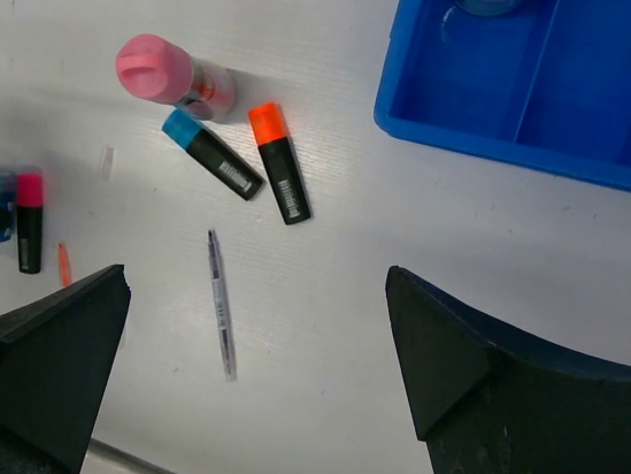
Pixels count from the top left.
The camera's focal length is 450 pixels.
What is the separation between the fingertips and the blue-capped highlighter located at (x=208, y=150)? -> 26.8cm, roughly.
State whether the blue tray located at (x=528, y=86) appears left or right of the gripper. -> Pretty sure it's right.
Camera distance of the orange-capped highlighter located at (x=267, y=119)? -> Maybe 38.2cm.
Given the gripper's current pointing direction, how far ahead of the fingertips is the blue tray located at (x=528, y=86)? -> The blue tray located at (x=528, y=86) is 18.9cm ahead.
